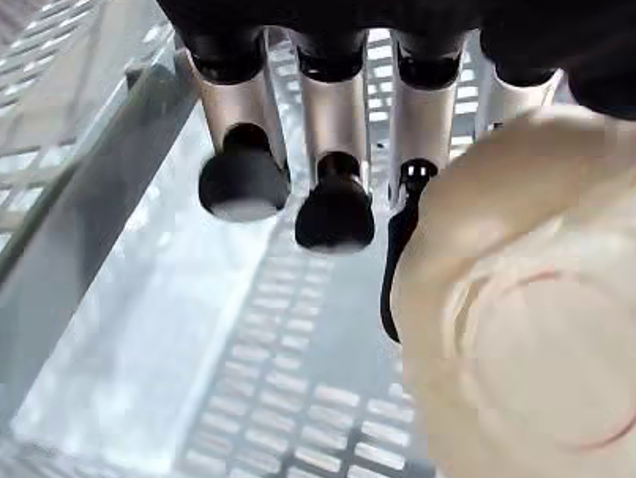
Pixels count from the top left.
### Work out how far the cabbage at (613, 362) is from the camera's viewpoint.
The camera is separated from the cabbage at (613, 362) by 2.7 inches.

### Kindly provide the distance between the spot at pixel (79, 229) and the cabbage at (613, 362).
A string stretched from the spot at pixel (79, 229) to the cabbage at (613, 362) would measure 5.2 inches.

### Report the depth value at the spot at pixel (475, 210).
The spot at pixel (475, 210) is at a depth of 3.0 inches.

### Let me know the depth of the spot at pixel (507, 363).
The camera is separated from the spot at pixel (507, 363) by 3.1 inches.

